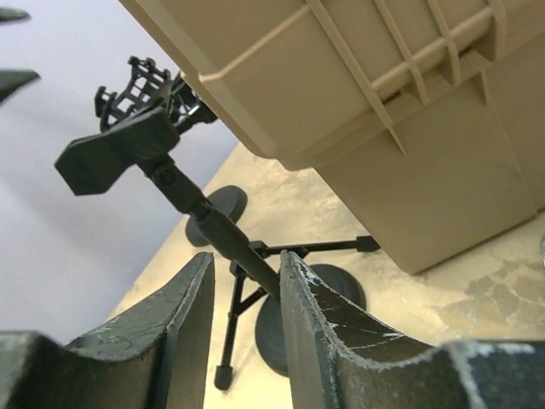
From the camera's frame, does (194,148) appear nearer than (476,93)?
No

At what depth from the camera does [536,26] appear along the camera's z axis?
0.686 feet

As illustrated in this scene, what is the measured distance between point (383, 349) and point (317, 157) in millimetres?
178

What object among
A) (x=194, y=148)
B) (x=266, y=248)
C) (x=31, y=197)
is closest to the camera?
(x=266, y=248)

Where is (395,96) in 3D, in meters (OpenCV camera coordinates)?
(0.058, -0.052, 0.209)

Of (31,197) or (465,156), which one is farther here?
(31,197)

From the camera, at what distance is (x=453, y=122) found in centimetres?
26.3

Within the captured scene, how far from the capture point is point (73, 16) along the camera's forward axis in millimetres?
671

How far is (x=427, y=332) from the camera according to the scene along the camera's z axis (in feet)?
1.048

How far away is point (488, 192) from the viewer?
0.302 m

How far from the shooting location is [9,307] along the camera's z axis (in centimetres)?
60.8

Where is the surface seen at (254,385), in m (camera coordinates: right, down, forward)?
(-0.017, 0.162, 0.379)

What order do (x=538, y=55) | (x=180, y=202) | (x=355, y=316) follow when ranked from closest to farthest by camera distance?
(x=355, y=316)
(x=538, y=55)
(x=180, y=202)

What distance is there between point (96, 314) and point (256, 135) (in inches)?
23.69

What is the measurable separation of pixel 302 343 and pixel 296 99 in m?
0.118

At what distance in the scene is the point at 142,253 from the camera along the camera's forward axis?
2.430 feet

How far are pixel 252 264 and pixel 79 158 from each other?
0.154 m

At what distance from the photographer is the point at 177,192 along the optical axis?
0.298 meters

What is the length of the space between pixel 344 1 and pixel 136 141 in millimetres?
160

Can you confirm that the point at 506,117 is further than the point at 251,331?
No

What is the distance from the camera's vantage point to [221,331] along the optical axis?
1.498ft

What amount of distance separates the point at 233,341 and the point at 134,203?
40.9 centimetres

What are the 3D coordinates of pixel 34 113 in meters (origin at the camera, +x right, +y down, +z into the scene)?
(-0.365, -0.140, 0.634)
